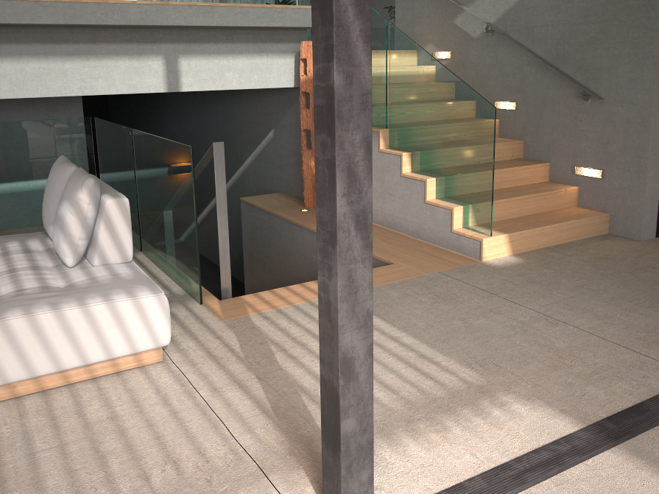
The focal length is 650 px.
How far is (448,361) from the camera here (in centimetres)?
324

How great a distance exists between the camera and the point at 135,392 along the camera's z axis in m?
3.00

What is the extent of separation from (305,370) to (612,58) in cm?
372

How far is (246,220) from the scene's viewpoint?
23.3 ft

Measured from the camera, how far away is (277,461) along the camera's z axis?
2.48 meters

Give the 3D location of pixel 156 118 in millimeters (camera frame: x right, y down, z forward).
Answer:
(-3065, -2283, 11399)

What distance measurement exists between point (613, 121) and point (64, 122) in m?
4.80

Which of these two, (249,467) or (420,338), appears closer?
(249,467)

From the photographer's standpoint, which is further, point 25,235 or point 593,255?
point 593,255

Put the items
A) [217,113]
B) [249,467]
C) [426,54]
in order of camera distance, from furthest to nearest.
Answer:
[217,113]
[426,54]
[249,467]

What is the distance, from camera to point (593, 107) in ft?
17.6

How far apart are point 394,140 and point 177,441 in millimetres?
3610

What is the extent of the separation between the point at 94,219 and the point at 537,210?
3554 mm

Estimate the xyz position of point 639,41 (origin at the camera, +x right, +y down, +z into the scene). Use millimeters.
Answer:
(2383, -1577, 4895)

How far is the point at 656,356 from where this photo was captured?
3.24 meters

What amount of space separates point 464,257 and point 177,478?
3.02 meters

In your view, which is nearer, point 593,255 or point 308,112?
point 593,255

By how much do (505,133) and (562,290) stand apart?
2507 millimetres

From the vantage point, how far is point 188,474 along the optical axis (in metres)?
2.42

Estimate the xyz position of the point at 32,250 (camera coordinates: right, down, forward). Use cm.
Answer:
(-175, 2, 386)

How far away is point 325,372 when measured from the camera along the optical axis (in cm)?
206

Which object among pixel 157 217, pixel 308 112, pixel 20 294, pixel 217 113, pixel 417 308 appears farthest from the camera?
pixel 217 113

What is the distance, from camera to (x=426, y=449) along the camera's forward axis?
2535mm
